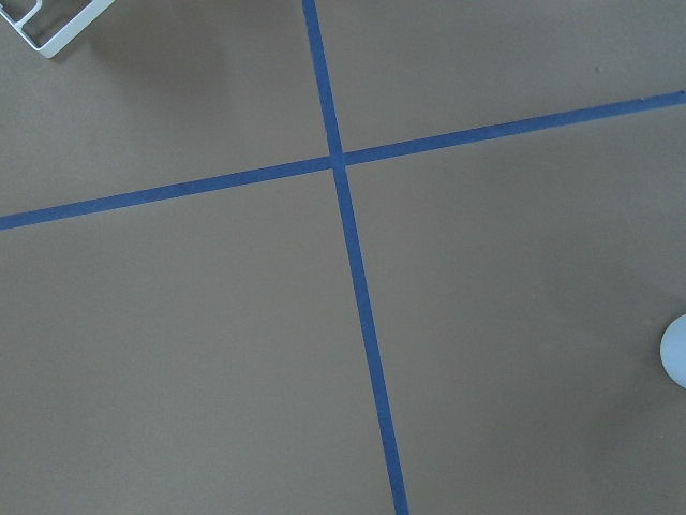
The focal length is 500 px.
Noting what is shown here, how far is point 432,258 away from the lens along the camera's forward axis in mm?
375

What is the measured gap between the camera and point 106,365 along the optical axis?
377 millimetres

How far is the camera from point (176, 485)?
374mm

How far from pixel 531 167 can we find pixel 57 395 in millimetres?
397

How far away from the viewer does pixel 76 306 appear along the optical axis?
14.88 inches

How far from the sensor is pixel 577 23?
1.238 ft

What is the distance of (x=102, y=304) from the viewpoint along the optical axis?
14.87 inches

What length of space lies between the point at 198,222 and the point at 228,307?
0.07 m

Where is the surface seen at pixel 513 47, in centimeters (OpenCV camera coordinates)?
(12.9, -16.1, 37.8)

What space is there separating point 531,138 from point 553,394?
0.630 feet

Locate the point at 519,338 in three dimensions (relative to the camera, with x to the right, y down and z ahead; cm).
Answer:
(13.1, 5.8, 37.3)

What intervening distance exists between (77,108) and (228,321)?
0.656 feet

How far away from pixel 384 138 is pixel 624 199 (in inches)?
7.31

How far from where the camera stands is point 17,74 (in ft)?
1.25

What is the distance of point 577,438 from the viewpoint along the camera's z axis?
0.37 meters

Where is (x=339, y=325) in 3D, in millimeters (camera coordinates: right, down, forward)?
(-3, 49, 375)

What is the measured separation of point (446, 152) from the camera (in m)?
0.38

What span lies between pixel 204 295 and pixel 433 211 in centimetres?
18.4
